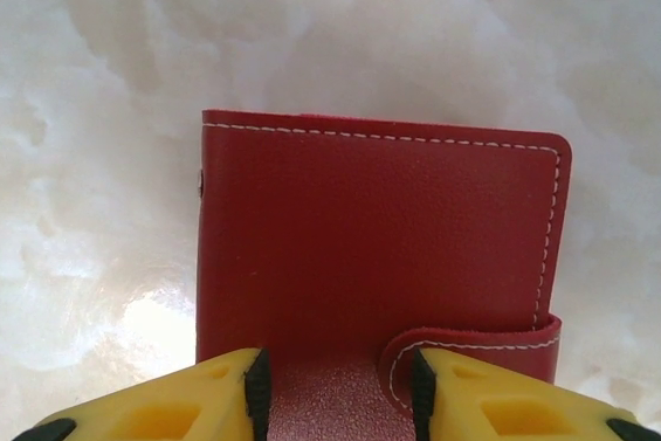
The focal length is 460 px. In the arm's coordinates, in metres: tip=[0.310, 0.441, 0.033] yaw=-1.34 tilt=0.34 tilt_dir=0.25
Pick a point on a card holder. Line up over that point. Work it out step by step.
Card holder: at (374, 228)
Going straight down, the gripper lands at: (342, 367)
Error right in the image ≈ 0.007 m
Error up in the image ≈ 0.029 m
Image right, in the arm's axes = (cos(yaw), sin(yaw)) = (cos(-1.34), sin(-1.34)) = (0.229, -0.973)
Image up, in the arm's axes = (-sin(yaw), cos(yaw)) = (0.973, 0.229)
Move = error right × image right + error up × image up = 0.007 × (0.229, -0.973) + 0.029 × (0.973, 0.229) = (0.030, 0.000) m
Target = tip + move = (0.310, 0.441) + (0.030, 0.000) = (0.340, 0.441) m
Length of the move = √(0.030² + 0.000²) = 0.030 m
Lined up before the move (within 0.02 m)? 0.030 ≥ 0.02, so no
